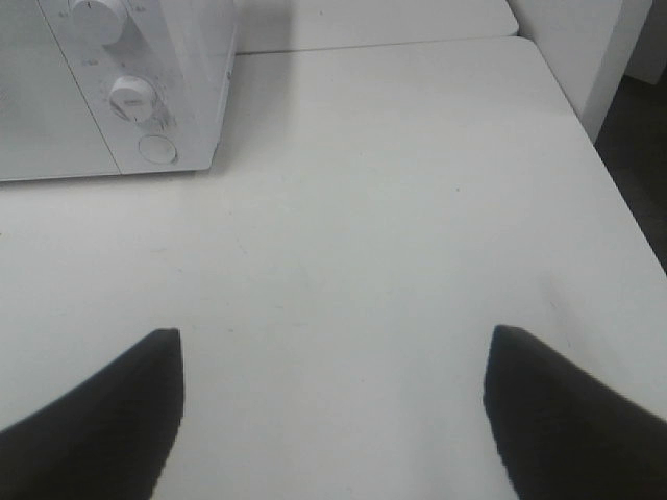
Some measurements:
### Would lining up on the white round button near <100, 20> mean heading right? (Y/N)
N

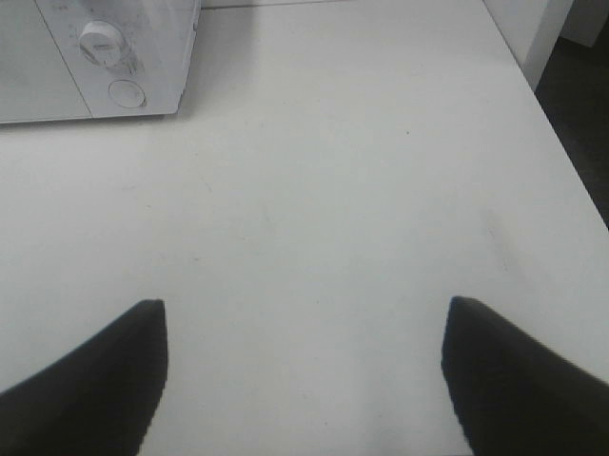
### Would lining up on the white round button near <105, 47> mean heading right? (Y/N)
N

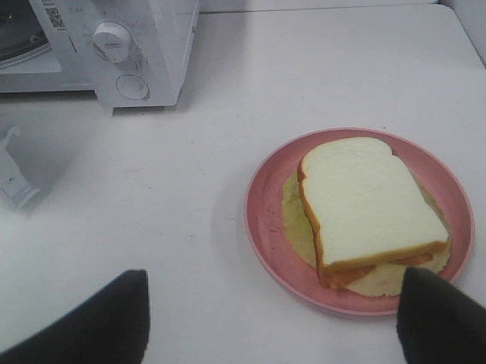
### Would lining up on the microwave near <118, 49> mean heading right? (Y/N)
N

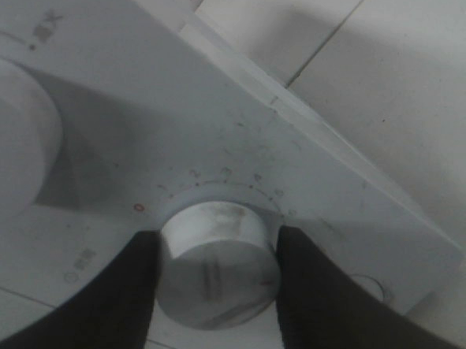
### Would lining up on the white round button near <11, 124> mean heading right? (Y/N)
N

